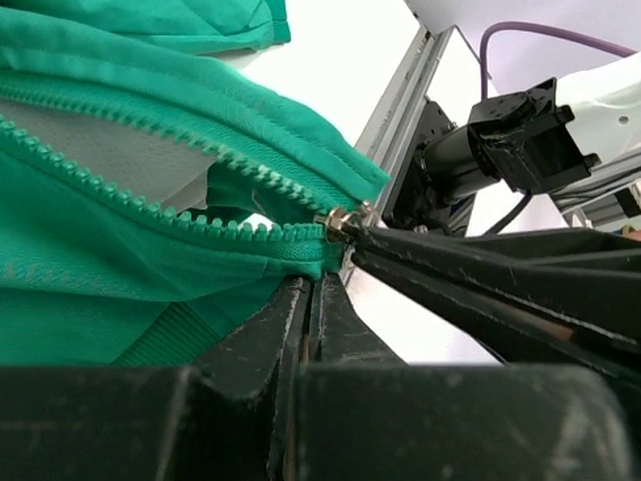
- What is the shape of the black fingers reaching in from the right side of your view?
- Long and tapered
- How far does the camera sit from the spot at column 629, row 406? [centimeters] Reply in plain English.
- Maybe 10.1 cm.
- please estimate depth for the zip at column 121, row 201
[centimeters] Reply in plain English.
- About 13.4 cm from the camera.
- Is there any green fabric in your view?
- Yes, there is green fabric in view.
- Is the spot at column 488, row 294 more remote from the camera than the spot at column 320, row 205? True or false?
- False.
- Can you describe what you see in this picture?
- Black gripper fingers are at the metal slider of a partly open zip on a green garment, with another robot arm and some cables in the background.
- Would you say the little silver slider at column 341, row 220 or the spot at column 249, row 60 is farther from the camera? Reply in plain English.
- Looks like the spot at column 249, row 60.
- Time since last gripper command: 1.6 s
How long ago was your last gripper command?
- My last gripper command was 1.6 s ago.
